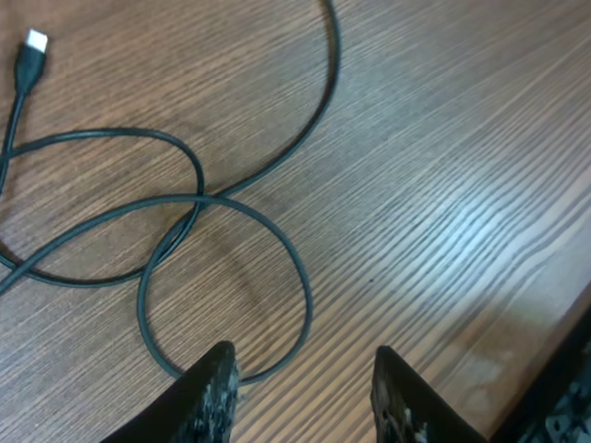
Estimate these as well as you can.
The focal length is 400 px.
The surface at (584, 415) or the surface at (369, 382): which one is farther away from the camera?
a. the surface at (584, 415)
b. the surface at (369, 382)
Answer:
a. the surface at (584, 415)
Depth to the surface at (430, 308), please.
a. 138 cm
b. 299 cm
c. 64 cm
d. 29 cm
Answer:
d. 29 cm
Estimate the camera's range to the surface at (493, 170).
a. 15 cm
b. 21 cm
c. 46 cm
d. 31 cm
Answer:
d. 31 cm
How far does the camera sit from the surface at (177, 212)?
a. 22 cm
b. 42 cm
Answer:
a. 22 cm
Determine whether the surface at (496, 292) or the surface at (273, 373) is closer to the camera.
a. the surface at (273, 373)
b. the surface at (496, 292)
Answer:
a. the surface at (273, 373)
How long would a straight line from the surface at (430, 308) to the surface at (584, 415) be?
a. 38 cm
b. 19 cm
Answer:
b. 19 cm
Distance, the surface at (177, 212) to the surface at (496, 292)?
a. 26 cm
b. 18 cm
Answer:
a. 26 cm
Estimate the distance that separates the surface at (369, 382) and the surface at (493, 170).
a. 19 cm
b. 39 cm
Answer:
a. 19 cm
